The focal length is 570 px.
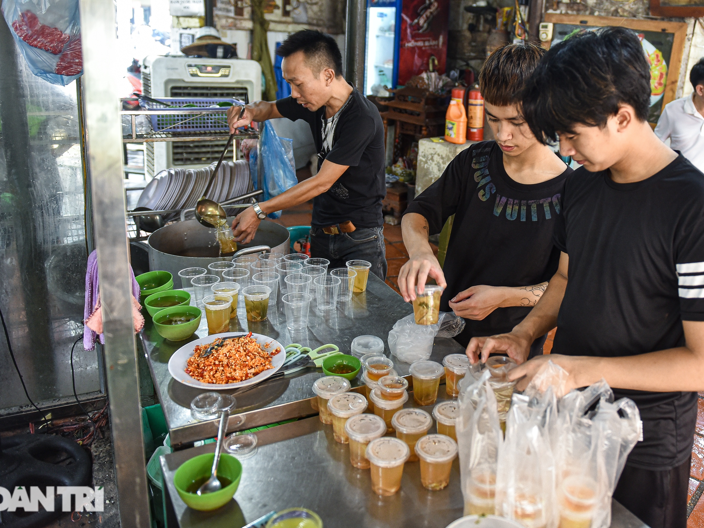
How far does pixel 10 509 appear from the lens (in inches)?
106

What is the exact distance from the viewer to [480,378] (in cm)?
131

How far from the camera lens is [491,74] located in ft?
6.23

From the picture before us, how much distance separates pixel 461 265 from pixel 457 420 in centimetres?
112

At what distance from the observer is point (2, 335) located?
125 inches

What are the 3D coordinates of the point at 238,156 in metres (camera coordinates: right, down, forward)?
(-0.90, -0.85, 4.50)

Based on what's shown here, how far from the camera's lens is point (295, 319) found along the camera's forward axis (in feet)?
7.13

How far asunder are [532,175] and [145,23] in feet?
33.6

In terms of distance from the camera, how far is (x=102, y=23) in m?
1.11

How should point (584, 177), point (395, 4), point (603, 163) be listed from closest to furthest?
point (603, 163) → point (584, 177) → point (395, 4)

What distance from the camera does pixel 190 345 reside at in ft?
6.51

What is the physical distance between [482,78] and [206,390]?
138 cm

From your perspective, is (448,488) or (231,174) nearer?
(448,488)

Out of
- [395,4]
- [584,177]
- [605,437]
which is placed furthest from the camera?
[395,4]

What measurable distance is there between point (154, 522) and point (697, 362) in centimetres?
197

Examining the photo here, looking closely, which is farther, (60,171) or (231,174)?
(231,174)

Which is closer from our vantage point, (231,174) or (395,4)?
(231,174)

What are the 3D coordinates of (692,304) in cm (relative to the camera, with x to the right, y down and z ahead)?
(76, 9, 125)

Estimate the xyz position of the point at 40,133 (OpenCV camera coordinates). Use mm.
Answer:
(-1621, -681, 3001)

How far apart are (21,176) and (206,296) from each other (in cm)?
142

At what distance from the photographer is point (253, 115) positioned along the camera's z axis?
3671mm

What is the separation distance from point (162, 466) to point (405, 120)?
6.20 metres

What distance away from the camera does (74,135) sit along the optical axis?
3.07m
